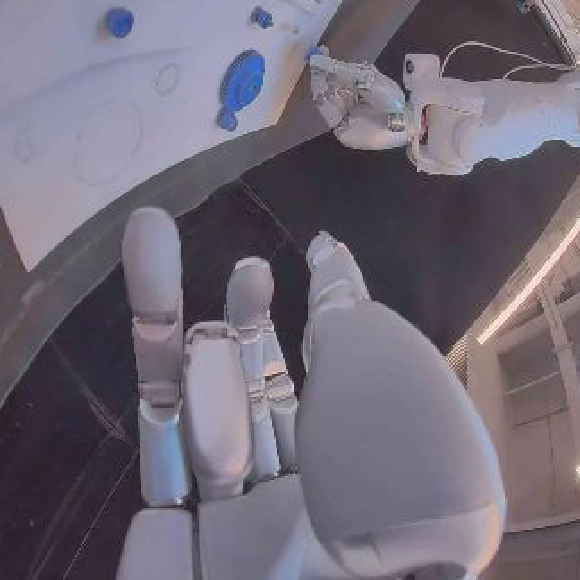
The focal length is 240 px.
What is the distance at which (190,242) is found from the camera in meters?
0.786

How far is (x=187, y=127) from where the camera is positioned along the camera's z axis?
22.7 cm

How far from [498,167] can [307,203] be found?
88.5cm

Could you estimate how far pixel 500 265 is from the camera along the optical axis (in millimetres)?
930

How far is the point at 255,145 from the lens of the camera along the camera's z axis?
40.2 cm

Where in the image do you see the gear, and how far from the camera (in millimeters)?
(237, 79), 219 millimeters

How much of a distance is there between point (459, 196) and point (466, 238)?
174 millimetres

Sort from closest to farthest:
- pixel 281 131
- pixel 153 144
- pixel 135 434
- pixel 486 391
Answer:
pixel 153 144
pixel 281 131
pixel 135 434
pixel 486 391

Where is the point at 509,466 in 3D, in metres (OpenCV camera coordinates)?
(2.087, 1.314, 1.410)

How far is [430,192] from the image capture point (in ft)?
2.929

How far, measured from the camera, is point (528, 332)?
185.6cm

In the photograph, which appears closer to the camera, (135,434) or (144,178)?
(144,178)

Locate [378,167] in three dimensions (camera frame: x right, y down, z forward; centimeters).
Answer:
(34.5, -40.7, 89.5)

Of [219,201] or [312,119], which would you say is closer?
[312,119]

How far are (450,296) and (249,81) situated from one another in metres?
1.188

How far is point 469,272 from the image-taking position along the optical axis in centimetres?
97.8

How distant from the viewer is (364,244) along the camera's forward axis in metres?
1.015

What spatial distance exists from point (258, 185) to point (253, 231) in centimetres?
17.3
